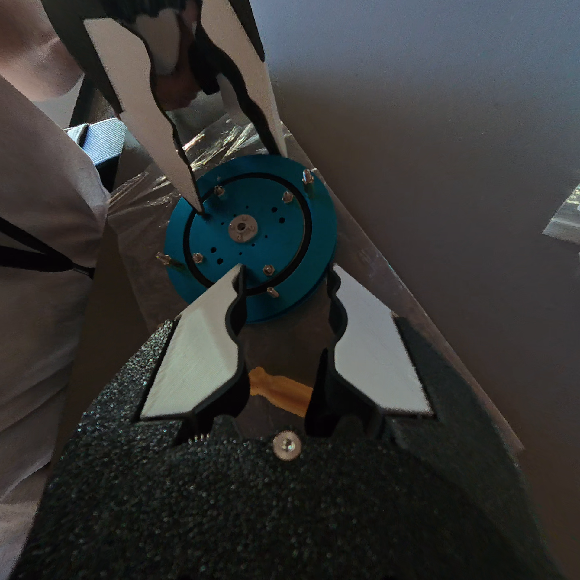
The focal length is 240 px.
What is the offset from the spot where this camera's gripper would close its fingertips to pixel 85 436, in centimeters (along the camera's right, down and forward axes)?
(-4.7, 4.9, -9.5)

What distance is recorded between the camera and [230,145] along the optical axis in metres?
0.216

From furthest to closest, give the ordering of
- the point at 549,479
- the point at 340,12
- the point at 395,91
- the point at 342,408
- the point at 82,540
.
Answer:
the point at 340,12 → the point at 395,91 → the point at 549,479 → the point at 342,408 → the point at 82,540

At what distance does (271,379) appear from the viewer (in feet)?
0.496

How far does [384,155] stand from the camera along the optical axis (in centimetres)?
18.4

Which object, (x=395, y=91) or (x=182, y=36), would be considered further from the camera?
(x=395, y=91)

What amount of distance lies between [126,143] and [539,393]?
0.378 m

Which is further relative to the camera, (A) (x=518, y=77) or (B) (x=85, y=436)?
(A) (x=518, y=77)

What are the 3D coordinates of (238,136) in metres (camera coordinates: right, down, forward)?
(-0.046, -0.137, 0.216)

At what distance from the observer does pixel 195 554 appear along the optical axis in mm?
38

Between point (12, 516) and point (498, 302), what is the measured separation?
468 mm

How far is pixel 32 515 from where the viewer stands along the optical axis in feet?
0.806

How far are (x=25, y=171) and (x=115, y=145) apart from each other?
0.838 feet

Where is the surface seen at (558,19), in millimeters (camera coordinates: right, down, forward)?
(199, -200, 180)

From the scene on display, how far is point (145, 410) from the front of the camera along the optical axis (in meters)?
0.062

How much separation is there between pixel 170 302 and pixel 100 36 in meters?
0.155

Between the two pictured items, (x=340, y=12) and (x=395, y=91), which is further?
(x=340, y=12)

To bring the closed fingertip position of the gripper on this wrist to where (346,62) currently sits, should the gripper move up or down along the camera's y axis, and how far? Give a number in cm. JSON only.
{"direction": "up", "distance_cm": 18.3}

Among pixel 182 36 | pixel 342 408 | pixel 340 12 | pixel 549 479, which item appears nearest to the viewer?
pixel 342 408

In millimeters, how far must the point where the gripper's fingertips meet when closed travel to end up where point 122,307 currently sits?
147

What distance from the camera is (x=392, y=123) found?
0.189 metres

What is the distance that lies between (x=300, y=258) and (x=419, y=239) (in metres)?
0.082

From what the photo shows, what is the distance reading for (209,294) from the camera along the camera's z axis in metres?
0.106

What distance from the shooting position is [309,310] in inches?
6.57

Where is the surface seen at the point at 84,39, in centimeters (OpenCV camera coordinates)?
(-10.4, -12.7, 12.3)

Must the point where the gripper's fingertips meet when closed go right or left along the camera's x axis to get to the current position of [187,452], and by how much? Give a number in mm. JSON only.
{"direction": "left", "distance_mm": 20}

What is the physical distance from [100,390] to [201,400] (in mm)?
178
